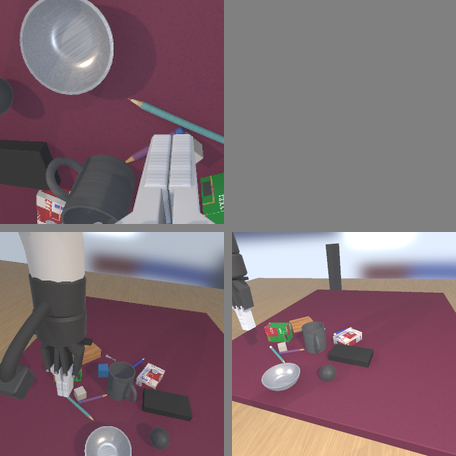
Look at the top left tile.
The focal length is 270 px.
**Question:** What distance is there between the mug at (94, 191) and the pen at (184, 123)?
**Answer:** Going straight from the mug at (94, 191) to the pen at (184, 123) covers 118 mm.

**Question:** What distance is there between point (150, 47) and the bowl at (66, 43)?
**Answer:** Going straight from point (150, 47) to the bowl at (66, 43) covers 84 mm.

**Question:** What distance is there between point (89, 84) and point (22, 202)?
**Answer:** Going straight from point (89, 84) to point (22, 202) covers 286 mm.

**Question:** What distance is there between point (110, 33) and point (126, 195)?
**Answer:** Going straight from point (110, 33) to point (126, 195) covers 175 mm.

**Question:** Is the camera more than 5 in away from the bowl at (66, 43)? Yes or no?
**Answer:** Yes

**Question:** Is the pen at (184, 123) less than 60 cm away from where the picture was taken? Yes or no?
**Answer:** Yes

